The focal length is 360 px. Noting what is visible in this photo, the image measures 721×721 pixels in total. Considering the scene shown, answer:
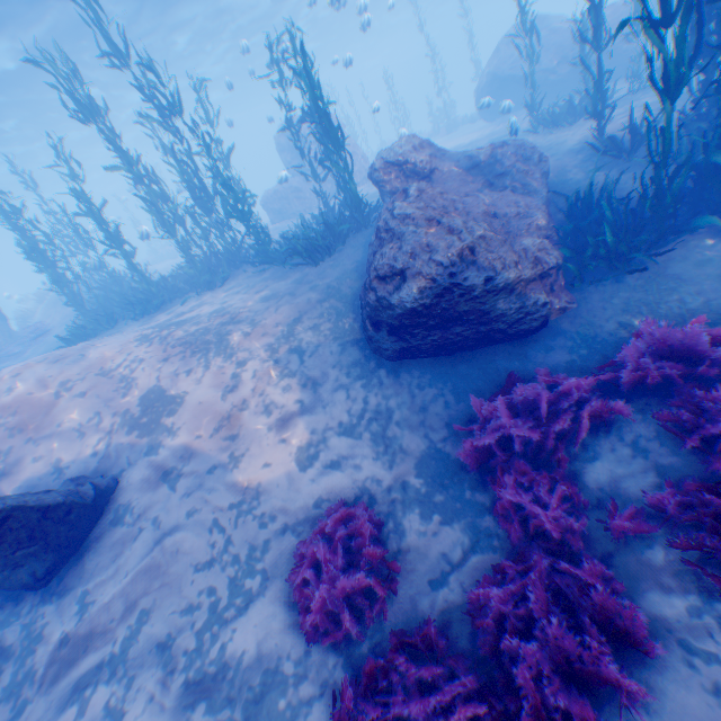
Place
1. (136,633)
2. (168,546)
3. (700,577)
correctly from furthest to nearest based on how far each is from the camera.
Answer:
(168,546) → (136,633) → (700,577)

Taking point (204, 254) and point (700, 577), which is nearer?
point (700, 577)

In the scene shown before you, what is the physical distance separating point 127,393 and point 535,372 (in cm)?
767

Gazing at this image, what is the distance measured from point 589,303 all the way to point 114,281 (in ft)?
57.4

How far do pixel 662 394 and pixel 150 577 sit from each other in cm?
707

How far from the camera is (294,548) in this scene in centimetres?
495

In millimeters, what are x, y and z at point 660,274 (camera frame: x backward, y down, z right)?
(-5988, -1432, 4987)

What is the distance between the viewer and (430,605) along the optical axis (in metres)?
4.20

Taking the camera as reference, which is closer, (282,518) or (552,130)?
(282,518)

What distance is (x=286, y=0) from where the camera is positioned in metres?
27.4

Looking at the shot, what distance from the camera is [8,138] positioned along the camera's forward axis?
2823 centimetres

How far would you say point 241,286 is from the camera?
11.0 metres

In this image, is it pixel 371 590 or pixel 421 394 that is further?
pixel 421 394

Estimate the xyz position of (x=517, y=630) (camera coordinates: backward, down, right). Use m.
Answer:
(-3.52, 2.64, 1.54)

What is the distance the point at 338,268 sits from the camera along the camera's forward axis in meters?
9.06

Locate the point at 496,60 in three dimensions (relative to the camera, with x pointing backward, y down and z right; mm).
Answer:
(-18891, -15732, 7114)

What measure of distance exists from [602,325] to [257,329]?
648 cm

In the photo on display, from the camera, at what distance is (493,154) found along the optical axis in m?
8.49

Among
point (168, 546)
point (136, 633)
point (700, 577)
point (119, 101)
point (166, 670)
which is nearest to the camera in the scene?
point (700, 577)

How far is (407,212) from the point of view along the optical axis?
6.37 m

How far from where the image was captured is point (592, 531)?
13.1ft

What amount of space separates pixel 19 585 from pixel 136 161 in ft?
36.2

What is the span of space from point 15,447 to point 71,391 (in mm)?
1315
